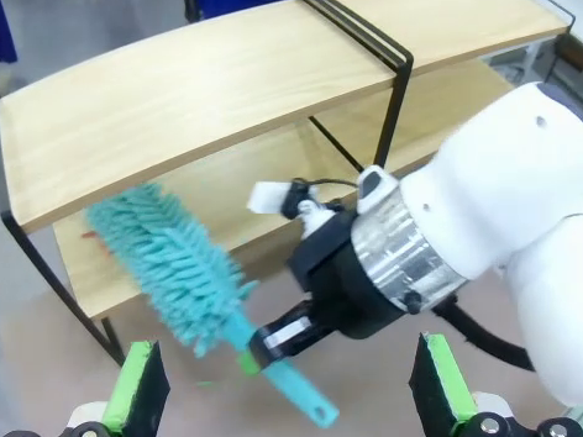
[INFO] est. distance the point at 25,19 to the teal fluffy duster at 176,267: 326 cm
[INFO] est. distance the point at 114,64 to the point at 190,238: 21 cm
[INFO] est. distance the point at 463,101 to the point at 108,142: 59 cm
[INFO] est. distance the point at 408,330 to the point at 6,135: 59 cm
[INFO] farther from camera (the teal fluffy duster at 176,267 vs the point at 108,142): the teal fluffy duster at 176,267
